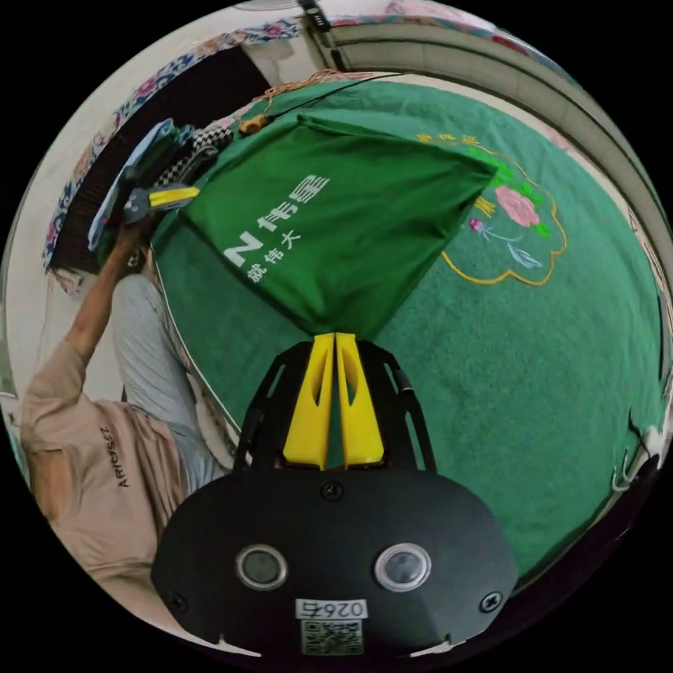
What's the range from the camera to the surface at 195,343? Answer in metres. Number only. 0.351
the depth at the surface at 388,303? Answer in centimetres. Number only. 25.3
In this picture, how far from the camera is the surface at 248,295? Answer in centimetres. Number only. 31.9
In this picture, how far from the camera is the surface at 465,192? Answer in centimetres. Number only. 22.6
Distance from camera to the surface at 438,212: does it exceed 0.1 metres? Yes.
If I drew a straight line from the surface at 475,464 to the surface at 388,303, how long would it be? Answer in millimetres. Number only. 255
